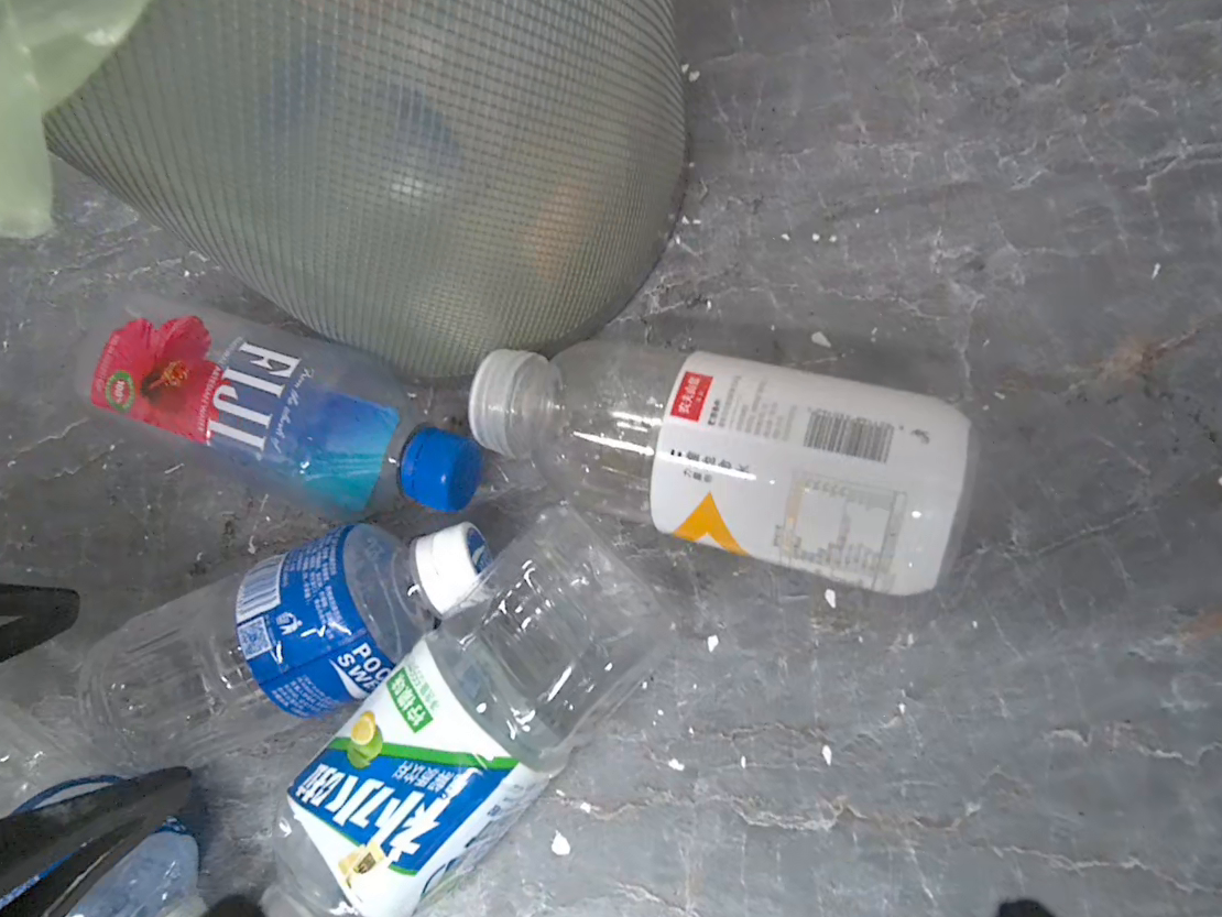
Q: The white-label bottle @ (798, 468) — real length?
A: 0.186 meters
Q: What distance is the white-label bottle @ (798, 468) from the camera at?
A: 0.245 meters
